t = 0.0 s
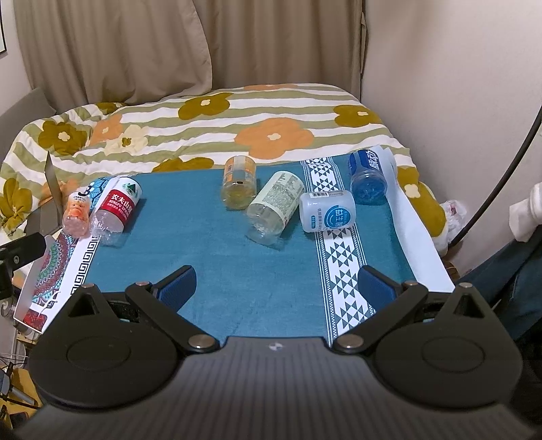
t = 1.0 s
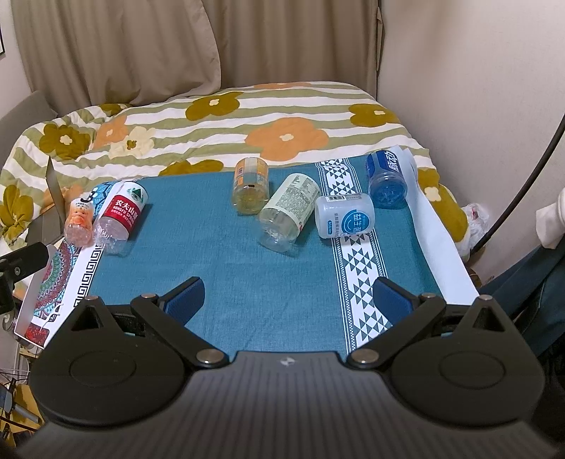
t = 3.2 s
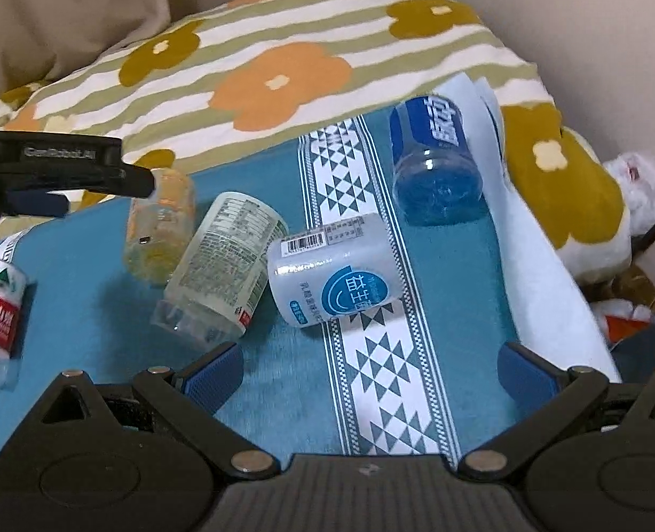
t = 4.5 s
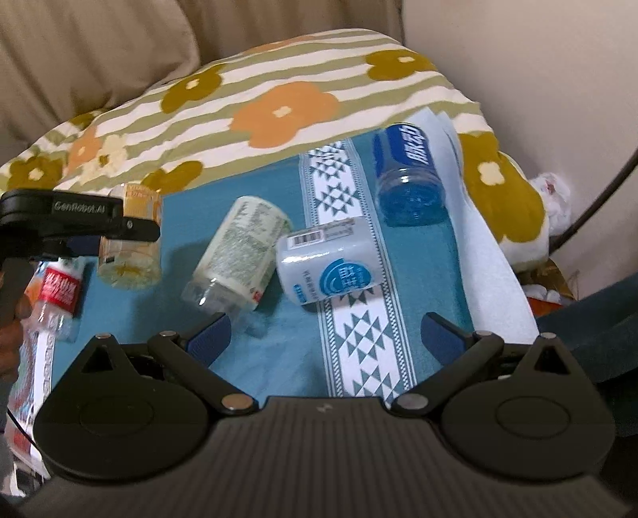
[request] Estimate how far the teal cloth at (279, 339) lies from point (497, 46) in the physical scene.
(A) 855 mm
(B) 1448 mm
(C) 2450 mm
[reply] A
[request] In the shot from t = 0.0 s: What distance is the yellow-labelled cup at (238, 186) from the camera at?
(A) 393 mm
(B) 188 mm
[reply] A
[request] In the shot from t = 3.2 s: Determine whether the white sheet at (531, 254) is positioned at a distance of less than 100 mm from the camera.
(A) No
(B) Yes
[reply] A
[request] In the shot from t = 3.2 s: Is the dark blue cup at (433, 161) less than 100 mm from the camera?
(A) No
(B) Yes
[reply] A
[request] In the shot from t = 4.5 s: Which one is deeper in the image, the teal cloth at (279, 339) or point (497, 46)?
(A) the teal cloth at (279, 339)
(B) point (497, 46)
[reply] B
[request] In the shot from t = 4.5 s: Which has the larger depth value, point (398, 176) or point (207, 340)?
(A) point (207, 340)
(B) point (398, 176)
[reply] B
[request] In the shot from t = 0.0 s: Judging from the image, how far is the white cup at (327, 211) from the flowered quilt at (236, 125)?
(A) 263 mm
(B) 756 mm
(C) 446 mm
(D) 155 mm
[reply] B
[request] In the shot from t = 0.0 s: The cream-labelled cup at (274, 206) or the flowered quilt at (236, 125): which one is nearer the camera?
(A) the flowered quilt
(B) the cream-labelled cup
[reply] B
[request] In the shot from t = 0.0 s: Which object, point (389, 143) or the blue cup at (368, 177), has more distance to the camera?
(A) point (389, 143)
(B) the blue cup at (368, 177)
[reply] A
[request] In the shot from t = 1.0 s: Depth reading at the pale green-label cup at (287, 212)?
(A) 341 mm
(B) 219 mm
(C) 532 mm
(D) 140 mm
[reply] A
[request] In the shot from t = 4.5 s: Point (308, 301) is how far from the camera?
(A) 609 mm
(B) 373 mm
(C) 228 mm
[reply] C
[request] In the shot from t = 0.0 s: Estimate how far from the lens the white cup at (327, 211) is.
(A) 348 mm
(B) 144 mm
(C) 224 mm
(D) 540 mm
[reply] A
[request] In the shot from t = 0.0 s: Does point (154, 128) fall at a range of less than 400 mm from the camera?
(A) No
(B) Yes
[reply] A
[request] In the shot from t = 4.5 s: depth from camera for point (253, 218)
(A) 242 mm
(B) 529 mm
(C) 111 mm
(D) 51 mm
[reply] A
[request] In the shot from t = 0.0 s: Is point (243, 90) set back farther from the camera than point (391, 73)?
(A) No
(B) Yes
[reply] B
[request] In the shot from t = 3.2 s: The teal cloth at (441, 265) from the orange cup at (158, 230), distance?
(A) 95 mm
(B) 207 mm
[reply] B
